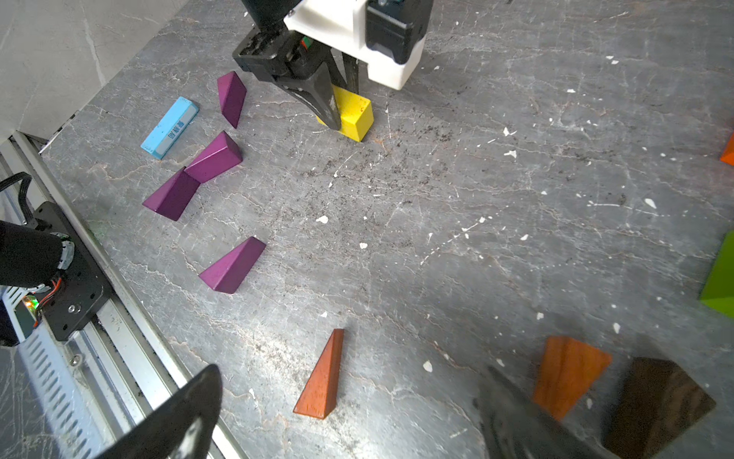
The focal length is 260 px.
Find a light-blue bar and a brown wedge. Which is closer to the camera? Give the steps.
Light-blue bar: at (170, 127), depth ≈ 34.6 cm
Brown wedge: at (659, 405), depth ≈ 15.6 cm
Compare the depths: 15.6 < 34.6
Closer: brown wedge
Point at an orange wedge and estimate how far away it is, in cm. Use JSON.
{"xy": [321, 377], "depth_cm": 19.7}
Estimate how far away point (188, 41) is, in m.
0.425
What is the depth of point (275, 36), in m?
0.190
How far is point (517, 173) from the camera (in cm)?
24.7
